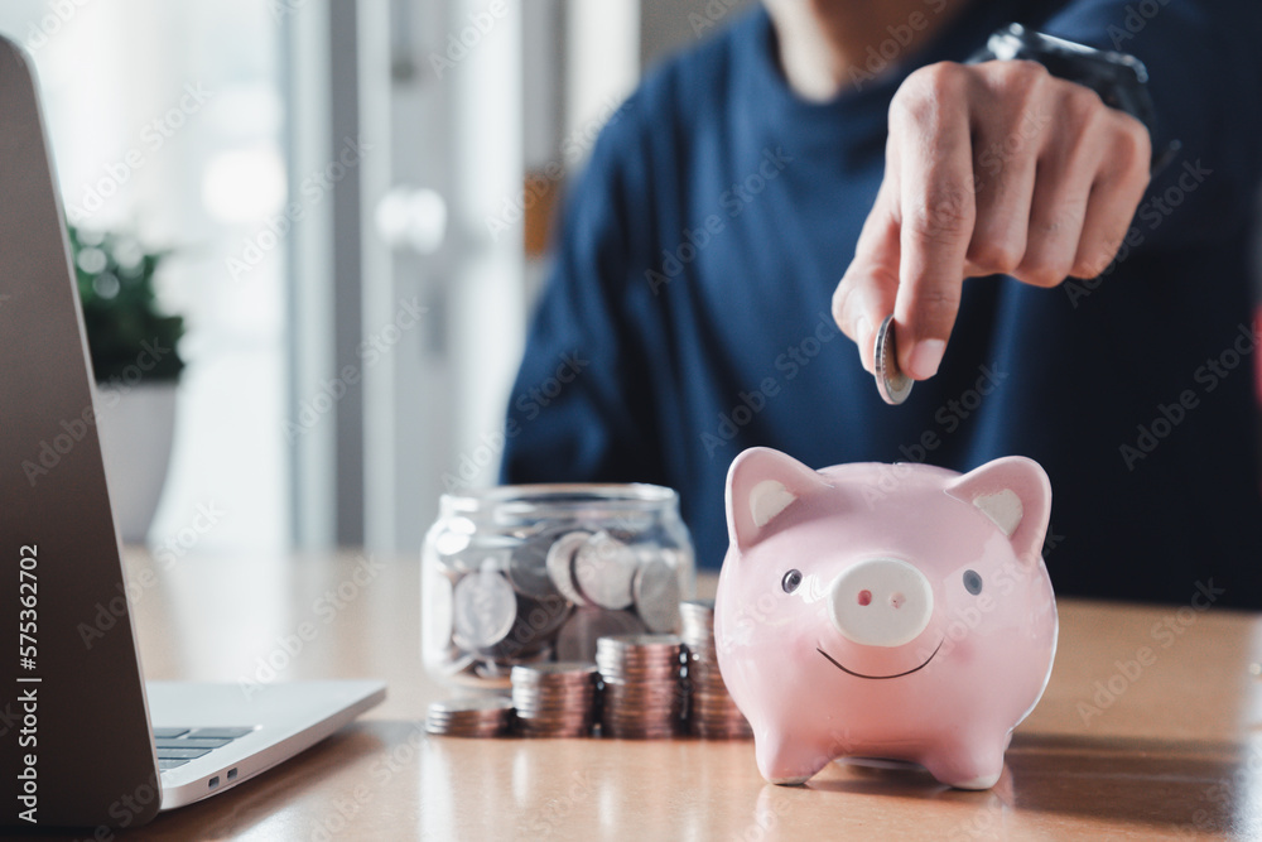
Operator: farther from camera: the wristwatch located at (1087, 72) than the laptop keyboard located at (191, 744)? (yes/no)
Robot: yes
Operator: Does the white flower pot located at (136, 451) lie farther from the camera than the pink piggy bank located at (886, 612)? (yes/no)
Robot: yes
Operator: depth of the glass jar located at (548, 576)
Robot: The distance from the camera to the glass jar located at (548, 576) is 64.3 cm.
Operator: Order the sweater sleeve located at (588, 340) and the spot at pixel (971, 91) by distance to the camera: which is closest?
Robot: Between the sweater sleeve located at (588, 340) and the spot at pixel (971, 91), the one more in the foreground is the spot at pixel (971, 91).
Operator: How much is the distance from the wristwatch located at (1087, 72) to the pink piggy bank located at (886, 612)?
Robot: In the real scene, the wristwatch located at (1087, 72) and the pink piggy bank located at (886, 612) are separated by 25.0 cm, point to point.
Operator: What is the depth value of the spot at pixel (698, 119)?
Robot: The z-distance from the camera to the spot at pixel (698, 119) is 120.9 cm.
